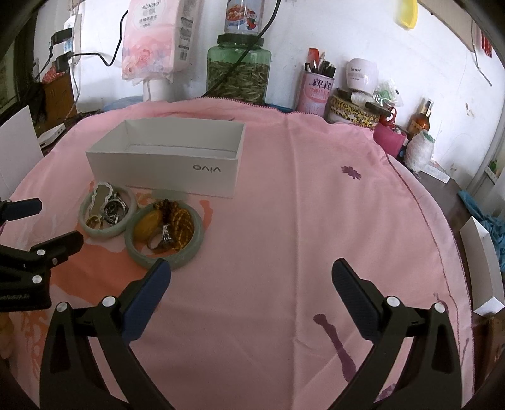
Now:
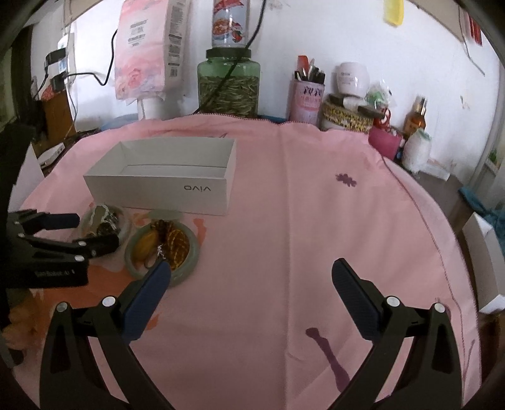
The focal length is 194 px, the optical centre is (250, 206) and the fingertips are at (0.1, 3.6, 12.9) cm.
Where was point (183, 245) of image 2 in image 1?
[188, 226]
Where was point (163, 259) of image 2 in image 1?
[168, 240]
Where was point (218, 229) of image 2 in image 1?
[224, 212]
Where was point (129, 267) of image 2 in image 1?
[130, 248]
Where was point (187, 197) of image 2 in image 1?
[195, 178]
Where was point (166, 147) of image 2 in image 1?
[173, 127]
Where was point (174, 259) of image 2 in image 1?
[179, 239]
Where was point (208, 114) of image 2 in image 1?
[216, 98]
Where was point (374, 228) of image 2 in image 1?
[377, 222]
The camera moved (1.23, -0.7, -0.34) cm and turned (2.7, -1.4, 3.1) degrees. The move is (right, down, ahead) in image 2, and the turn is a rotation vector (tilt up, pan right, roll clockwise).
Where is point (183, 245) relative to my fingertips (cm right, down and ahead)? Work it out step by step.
Match in image 1: (188, 226)
Lens distortion: too large to triangulate
Depth by eye ≈ 15.5 cm
Right of the camera ≈ -5.7 cm
Down from the camera ≈ 3.3 cm
From the fingertips = (right, down, depth) − fingertips = (-5.7, 3.3, 15.5) − (0.1, 3.6, 12.9) = (-5.8, -0.3, 2.6) cm
Between the fingers? no
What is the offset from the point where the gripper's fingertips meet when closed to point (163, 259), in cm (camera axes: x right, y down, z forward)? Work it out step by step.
Match in image 1: (168, 240)
Lens distortion: too large to triangulate
Depth by eye ≈ 14.3 cm
Right of the camera ≈ -7.2 cm
Down from the camera ≈ 4.3 cm
From the fingertips = (right, down, depth) − fingertips = (-7.2, 4.3, 14.3) − (0.1, 3.6, 12.9) = (-7.3, 0.7, 1.4) cm
Between the fingers? no
